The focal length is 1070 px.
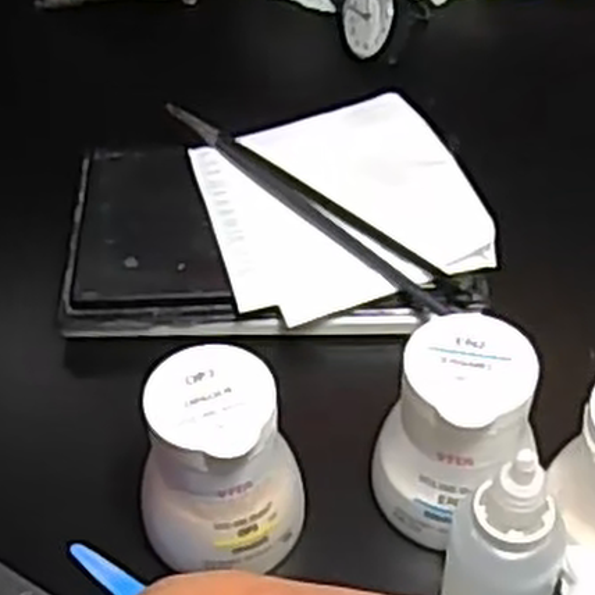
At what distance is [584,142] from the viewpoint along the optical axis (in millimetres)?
473

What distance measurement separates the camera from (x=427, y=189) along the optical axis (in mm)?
405

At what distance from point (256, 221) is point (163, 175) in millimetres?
46

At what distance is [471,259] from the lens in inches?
15.03

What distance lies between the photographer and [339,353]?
0.39 m

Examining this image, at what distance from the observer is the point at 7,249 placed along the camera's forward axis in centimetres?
54.2

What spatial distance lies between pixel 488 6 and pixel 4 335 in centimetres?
29.2

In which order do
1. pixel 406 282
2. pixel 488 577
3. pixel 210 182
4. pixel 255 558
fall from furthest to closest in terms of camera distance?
pixel 210 182 > pixel 406 282 > pixel 255 558 > pixel 488 577

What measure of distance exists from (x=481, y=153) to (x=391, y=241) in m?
0.09

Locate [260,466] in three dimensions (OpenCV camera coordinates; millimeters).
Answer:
(-11, 48, 306)

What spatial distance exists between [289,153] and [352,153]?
2.5cm

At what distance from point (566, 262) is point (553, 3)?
0.19 metres

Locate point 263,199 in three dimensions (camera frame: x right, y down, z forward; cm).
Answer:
(-1.3, -3.7, 40.6)

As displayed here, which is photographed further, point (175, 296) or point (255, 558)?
point (175, 296)

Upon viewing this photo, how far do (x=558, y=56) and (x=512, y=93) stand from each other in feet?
0.13

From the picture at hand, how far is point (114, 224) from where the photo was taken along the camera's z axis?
402mm

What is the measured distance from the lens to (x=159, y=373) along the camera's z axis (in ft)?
0.99

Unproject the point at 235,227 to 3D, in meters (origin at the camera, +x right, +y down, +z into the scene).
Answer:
(-0.023, -0.026, 0.397)

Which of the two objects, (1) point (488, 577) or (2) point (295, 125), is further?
(2) point (295, 125)

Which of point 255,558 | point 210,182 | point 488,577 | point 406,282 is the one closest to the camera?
point 488,577

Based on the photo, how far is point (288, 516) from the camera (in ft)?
1.06

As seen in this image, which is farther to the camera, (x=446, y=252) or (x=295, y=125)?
(x=295, y=125)

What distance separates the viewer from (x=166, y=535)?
319 millimetres
